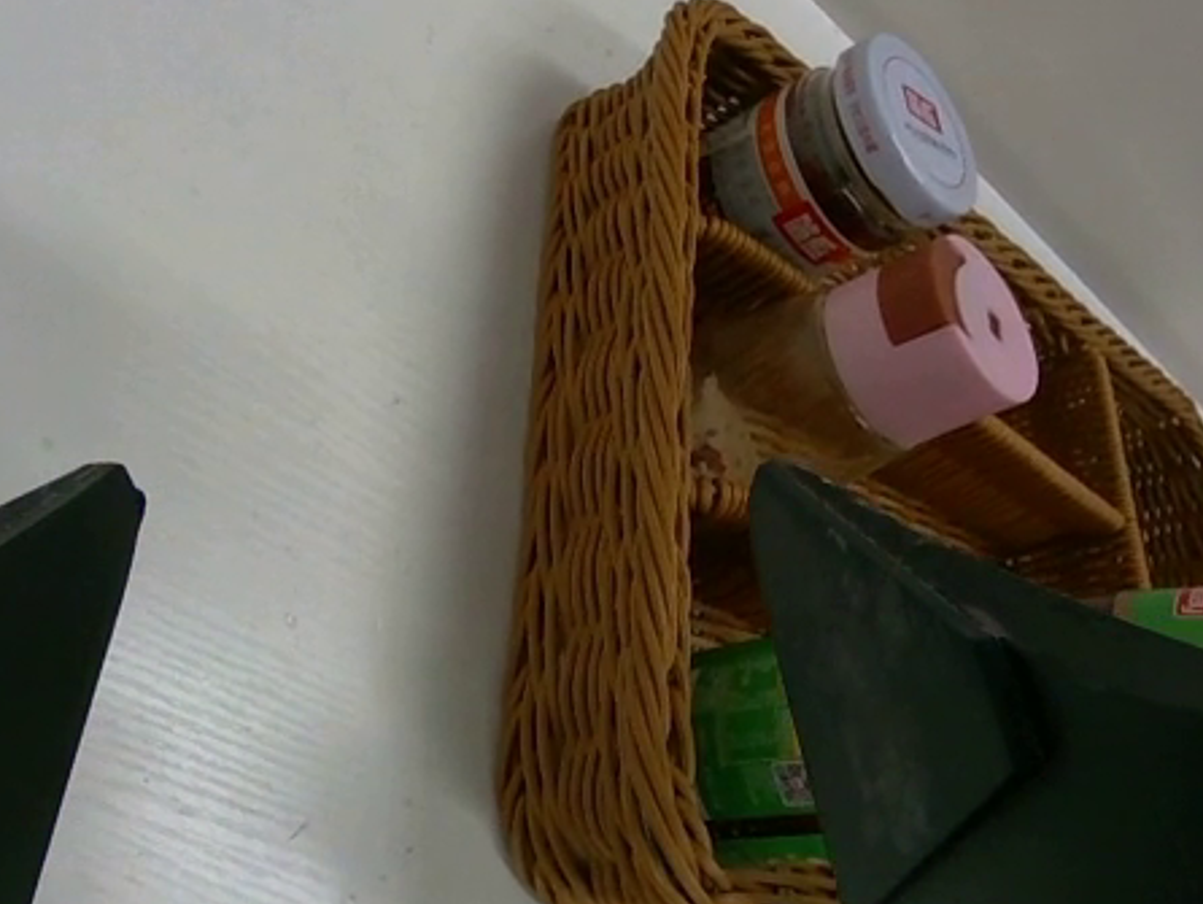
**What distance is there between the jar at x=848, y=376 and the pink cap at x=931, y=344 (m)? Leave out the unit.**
0.023

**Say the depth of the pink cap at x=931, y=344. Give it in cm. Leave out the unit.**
25.3

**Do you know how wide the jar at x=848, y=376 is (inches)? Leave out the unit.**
1.8

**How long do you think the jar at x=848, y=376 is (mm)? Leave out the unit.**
77

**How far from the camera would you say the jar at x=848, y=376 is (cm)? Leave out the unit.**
26.9

